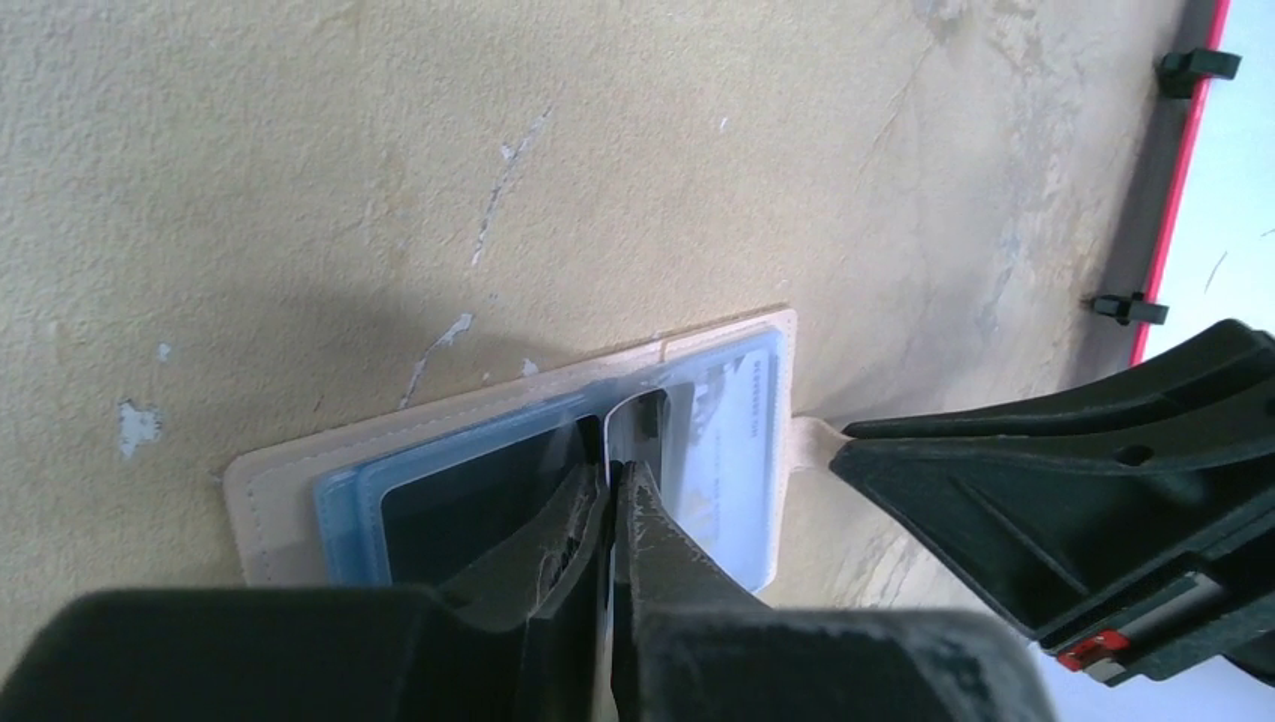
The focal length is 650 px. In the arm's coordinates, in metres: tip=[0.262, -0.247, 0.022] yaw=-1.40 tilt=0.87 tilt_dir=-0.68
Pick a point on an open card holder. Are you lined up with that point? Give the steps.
Open card holder: at (286, 485)
Going straight down, the gripper lands at: (577, 456)
Offset right in the image ~ -0.063 m
Offset up in the image ~ 0.013 m, ignoring height (the point only appears below the landing spot because of the viewpoint)
Image right, in the arm's axes = (cos(yaw), sin(yaw)) = (cos(-1.40), sin(-1.40)) = (0.170, -0.985)
Image up, in the arm's axes = (-sin(yaw), cos(yaw)) = (0.985, 0.170)
Move = offset right * image right + offset up * image up = -0.063 * (0.170, -0.985) + 0.013 * (0.985, 0.170) = (0.002, 0.064) m
New position = tip + move = (0.262, -0.247) + (0.002, 0.064) = (0.264, -0.183) m
Distance to move = sqrt(0.002**2 + 0.064**2) = 0.064 m
Lined up (within 0.02 m)? 0.064 >= 0.02, so no
